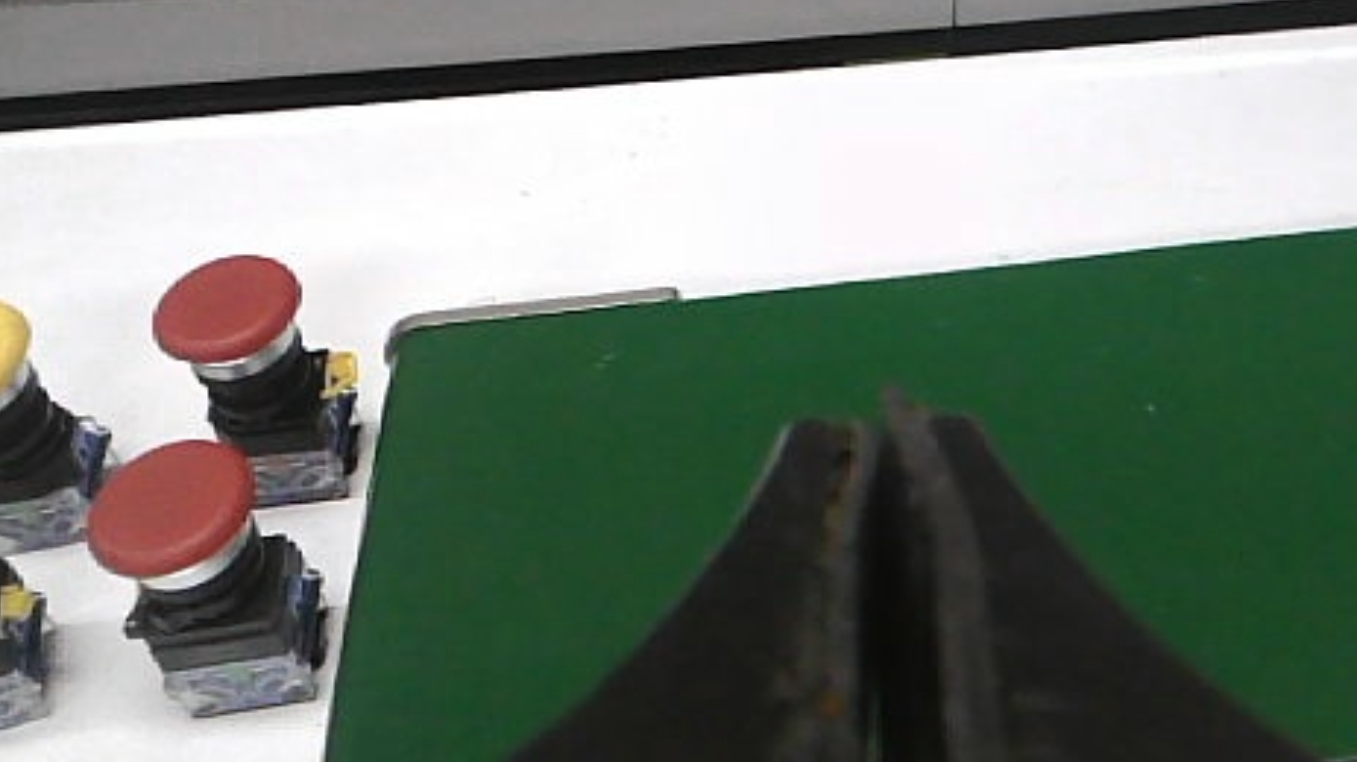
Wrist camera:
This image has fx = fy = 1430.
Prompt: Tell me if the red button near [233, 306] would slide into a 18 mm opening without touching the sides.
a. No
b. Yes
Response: a. No

